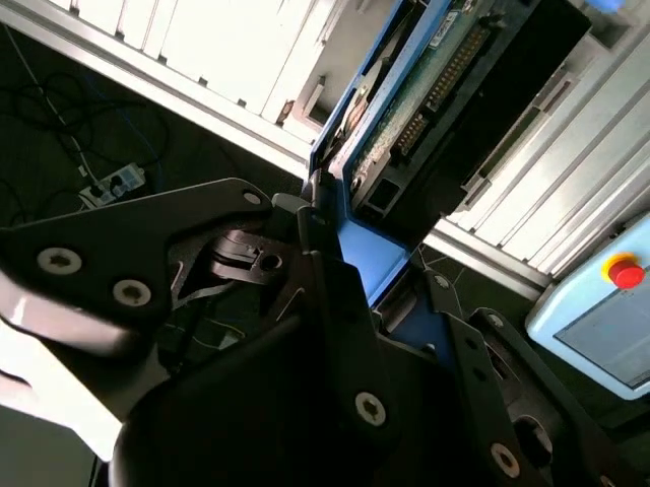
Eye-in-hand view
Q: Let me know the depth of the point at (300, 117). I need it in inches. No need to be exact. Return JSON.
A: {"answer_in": 15}
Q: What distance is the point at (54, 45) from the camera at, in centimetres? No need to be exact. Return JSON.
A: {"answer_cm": 36}
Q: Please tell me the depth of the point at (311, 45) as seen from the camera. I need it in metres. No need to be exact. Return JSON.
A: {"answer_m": 0.36}
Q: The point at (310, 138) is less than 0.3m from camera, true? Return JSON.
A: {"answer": false}
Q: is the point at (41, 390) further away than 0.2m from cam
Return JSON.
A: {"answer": false}
